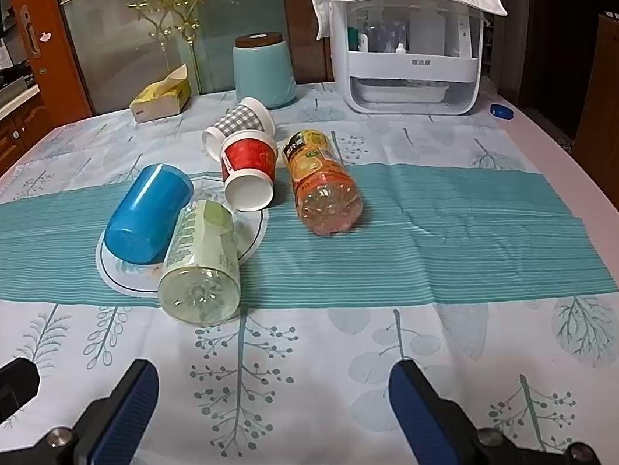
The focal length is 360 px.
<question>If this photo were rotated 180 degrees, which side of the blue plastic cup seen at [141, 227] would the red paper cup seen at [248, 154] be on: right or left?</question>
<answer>Left</answer>
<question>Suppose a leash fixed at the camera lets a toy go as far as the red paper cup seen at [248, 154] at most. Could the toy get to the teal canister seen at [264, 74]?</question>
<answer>No</answer>
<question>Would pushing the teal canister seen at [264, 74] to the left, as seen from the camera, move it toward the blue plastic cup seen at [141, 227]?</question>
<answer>Yes</answer>
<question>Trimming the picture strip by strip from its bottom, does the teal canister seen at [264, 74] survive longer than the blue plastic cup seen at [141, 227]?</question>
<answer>Yes</answer>
